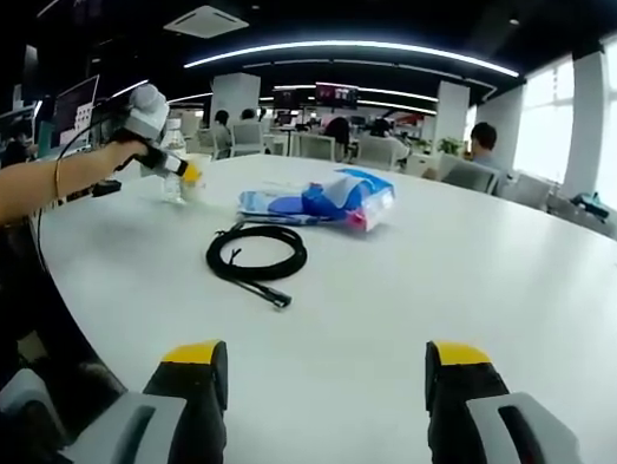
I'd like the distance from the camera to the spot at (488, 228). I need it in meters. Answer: 0.490 m
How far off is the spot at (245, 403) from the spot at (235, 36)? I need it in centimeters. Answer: 471.9 cm
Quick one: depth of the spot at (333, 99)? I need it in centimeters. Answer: 406.5 cm
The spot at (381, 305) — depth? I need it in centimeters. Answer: 23.7 cm
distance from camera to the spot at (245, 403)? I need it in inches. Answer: 5.1 in
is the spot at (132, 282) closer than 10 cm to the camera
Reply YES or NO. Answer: NO
